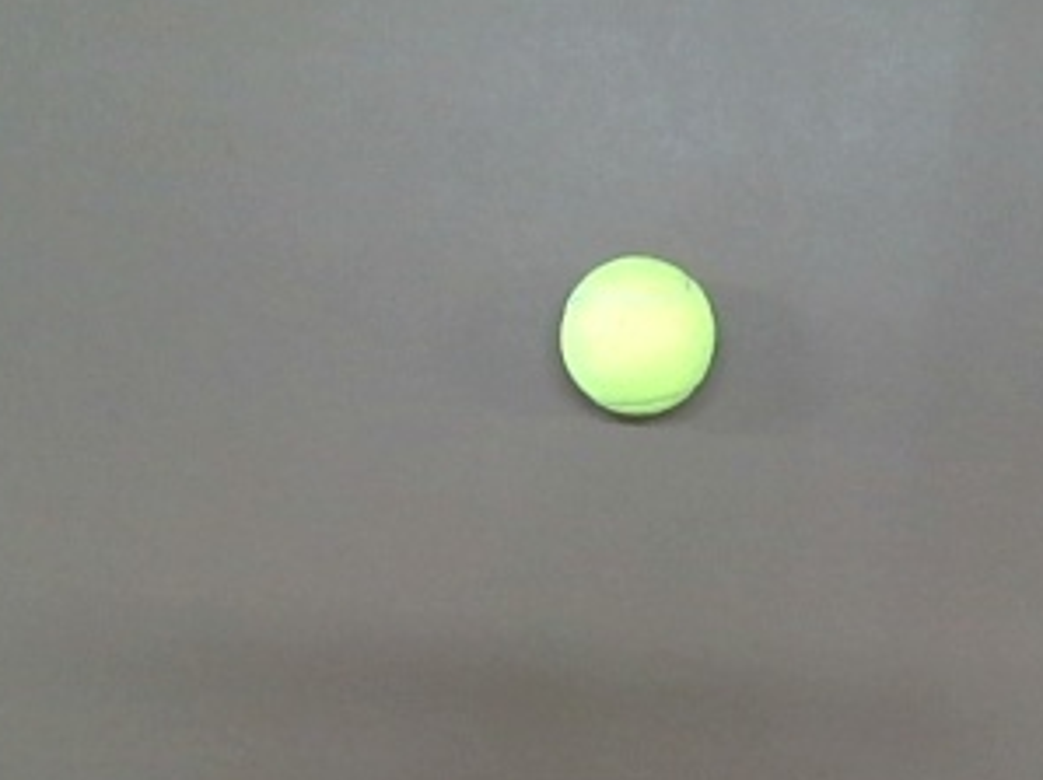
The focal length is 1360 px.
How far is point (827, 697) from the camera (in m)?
0.642
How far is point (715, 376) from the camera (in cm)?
61.3
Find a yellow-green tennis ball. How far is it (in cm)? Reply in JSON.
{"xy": [638, 337], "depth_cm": 56.4}
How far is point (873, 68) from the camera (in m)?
0.585
